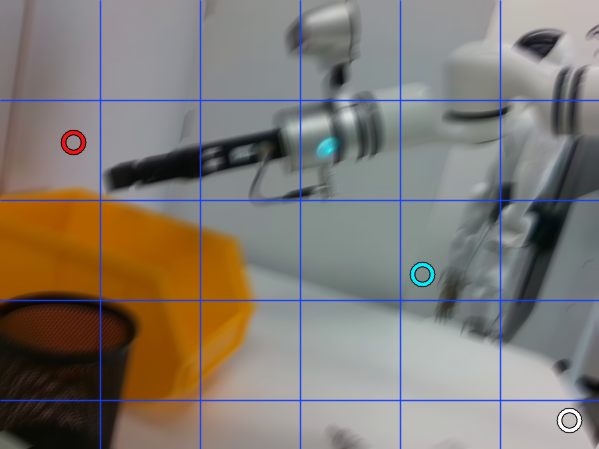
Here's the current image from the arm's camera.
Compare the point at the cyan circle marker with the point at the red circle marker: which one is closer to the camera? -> The nearer one is the point at the red circle marker.
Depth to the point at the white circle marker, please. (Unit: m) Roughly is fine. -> 0.61 metres from the camera.
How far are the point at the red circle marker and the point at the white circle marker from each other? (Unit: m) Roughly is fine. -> Somewhere around 0.60 metres.
